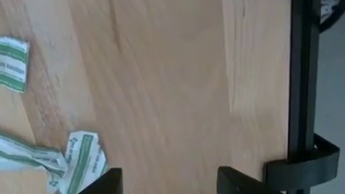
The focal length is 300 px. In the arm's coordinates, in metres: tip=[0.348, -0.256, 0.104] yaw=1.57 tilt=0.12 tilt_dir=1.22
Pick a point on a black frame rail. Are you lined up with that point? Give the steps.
Black frame rail: pixel (301, 66)
Going straight down, the gripper lands at: (138, 97)
Offset right in the picture ~ 0.111 m
Offset up in the picture ~ 0.019 m
Picture right, in the arm's axes = (cos(yaw), sin(yaw)) = (cos(1.57), sin(1.57)) = (0.001, 1.000)
Picture up, in the arm's axes = (-sin(yaw), cos(yaw)) = (-1.000, 0.001)
Move = offset right * picture right + offset up * picture up = 0.111 * (0.001, 1.000) + 0.019 * (-1.000, 0.001) = (-0.019, 0.111) m
New position = tip + move = (0.348, -0.256) + (-0.019, 0.111) = (0.329, -0.145) m
Distance to move = sqrt((-0.019)**2 + 0.111**2) = 0.113 m
Lined up (within 0.02 m)? 0.113 >= 0.02, so no
